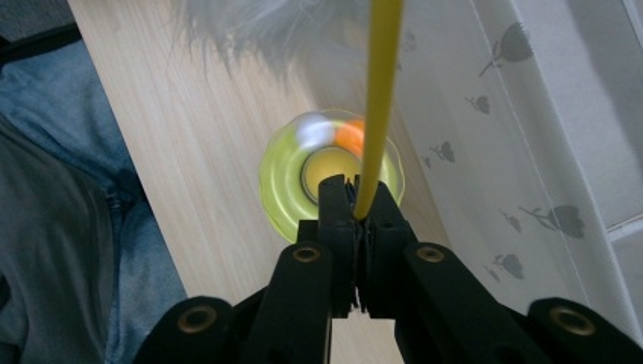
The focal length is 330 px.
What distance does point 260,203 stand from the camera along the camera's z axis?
34.8cm

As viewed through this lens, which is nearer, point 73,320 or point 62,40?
point 73,320

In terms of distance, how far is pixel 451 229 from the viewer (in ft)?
1.089

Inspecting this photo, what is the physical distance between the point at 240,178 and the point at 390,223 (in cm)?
28.5

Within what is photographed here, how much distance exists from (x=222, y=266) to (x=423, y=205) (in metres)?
0.223

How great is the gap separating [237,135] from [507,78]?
0.838 feet

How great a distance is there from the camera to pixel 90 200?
0.345 m

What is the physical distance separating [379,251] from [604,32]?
0.436 meters

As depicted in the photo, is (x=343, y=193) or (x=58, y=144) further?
(x=58, y=144)

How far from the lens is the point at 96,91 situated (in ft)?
1.195

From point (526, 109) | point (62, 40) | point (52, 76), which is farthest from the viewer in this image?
point (62, 40)

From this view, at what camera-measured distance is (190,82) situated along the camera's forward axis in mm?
346

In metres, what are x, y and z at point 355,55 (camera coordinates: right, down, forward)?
(0.037, -0.134, 0.349)

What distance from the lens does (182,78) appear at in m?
0.346

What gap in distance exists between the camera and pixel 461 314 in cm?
5.5

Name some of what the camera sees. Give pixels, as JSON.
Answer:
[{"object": "thin yellow rod", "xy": [378, 91]}]

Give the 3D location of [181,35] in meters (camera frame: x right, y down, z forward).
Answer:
(-0.147, -0.154, 0.346)

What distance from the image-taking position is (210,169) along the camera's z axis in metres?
0.347
